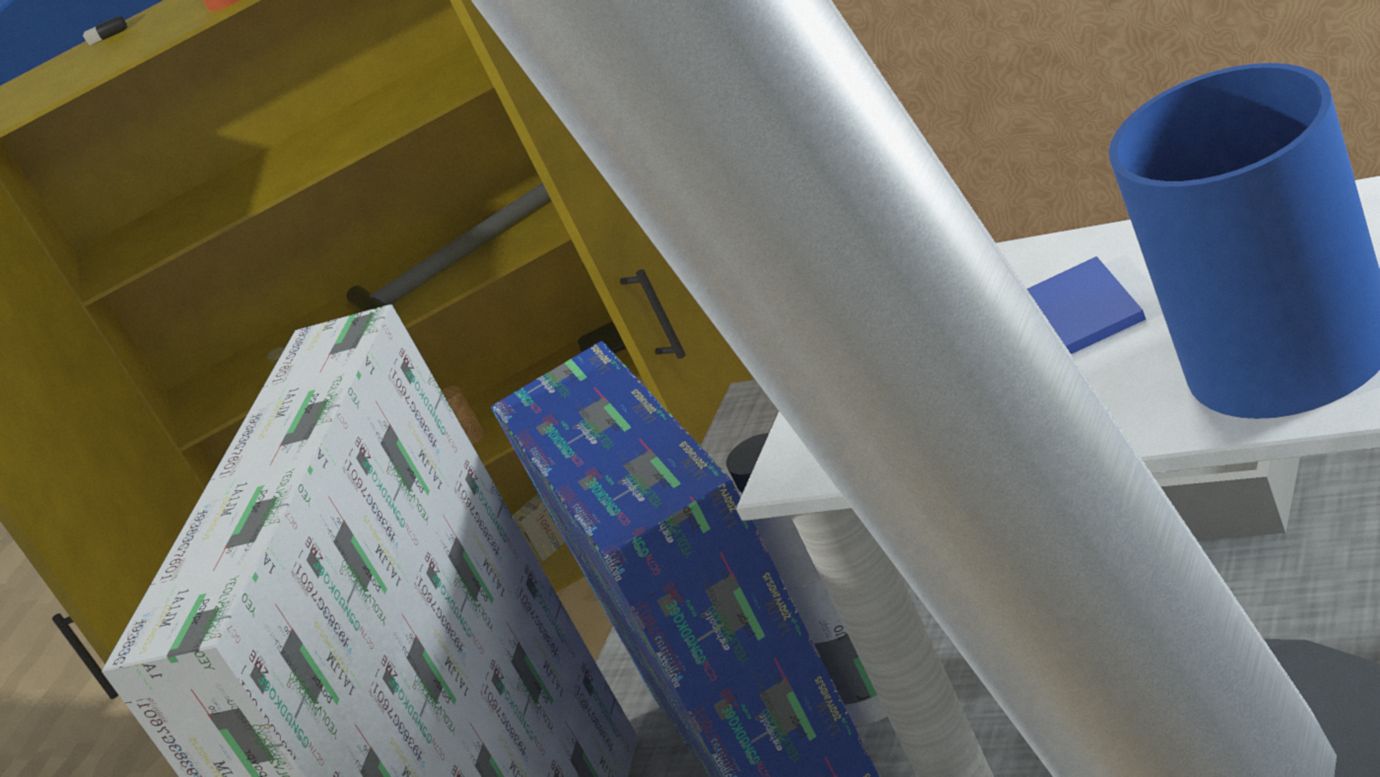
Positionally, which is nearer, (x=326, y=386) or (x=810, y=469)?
(x=810, y=469)

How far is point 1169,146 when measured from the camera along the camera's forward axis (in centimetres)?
74.7

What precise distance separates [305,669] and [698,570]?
6.80 inches

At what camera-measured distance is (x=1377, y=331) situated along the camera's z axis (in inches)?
28.51

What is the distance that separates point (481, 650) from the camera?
0.969 meters

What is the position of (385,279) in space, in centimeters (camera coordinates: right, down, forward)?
(-40.2, -14.4, 278.5)

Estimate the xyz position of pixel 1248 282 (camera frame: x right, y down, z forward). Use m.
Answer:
(0.185, -0.035, 0.700)

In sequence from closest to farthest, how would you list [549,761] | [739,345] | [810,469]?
1. [739,345]
2. [810,469]
3. [549,761]

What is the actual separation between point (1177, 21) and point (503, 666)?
1.764 ft

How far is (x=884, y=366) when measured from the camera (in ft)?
1.689

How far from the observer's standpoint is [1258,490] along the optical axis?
1.021m

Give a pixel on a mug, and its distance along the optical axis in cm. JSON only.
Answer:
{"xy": [1254, 239], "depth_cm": 69.0}

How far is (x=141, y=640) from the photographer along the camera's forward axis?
80.7 centimetres

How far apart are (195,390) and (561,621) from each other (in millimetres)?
1790

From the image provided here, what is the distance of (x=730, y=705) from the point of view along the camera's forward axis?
36.73 inches

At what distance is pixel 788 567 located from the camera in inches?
38.98

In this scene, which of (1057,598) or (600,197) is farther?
(600,197)

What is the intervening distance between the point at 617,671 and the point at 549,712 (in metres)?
0.144
